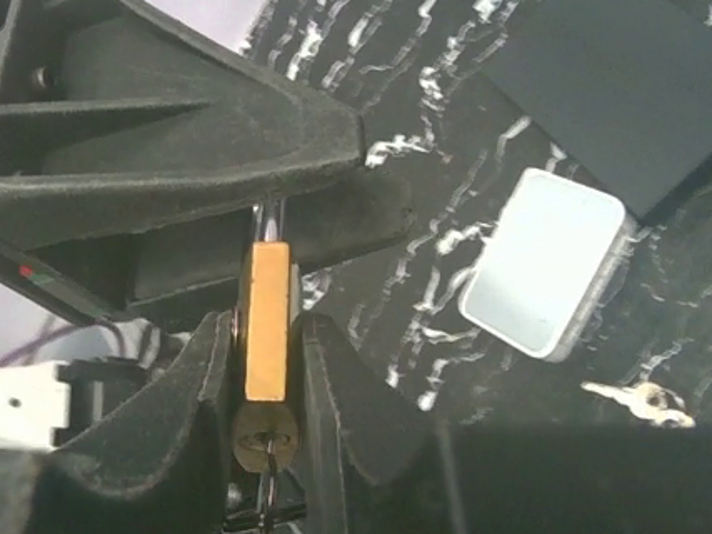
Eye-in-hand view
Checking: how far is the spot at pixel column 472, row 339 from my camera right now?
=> 19.3 inches
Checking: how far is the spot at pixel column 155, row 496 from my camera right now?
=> 1.7 inches
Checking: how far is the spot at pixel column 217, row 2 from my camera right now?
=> 30.1 inches
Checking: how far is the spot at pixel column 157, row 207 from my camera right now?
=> 5.6 inches
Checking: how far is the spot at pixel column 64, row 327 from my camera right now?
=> 31.8 inches
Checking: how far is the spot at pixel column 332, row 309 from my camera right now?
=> 22.6 inches
